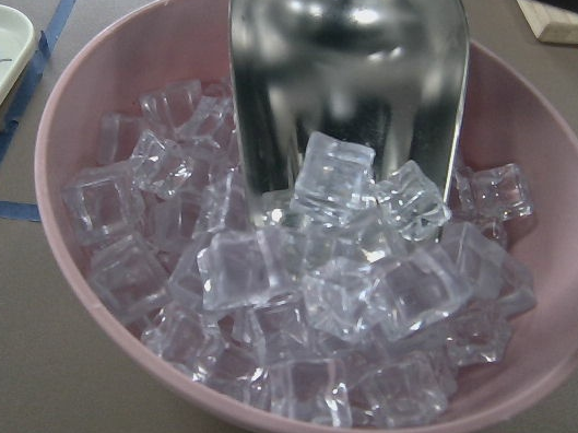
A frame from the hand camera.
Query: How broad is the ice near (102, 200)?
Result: 2.7 cm
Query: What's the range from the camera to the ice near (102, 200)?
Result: 18.8 cm
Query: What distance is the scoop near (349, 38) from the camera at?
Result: 19.3 cm
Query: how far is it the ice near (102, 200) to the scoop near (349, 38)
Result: 11.1 cm
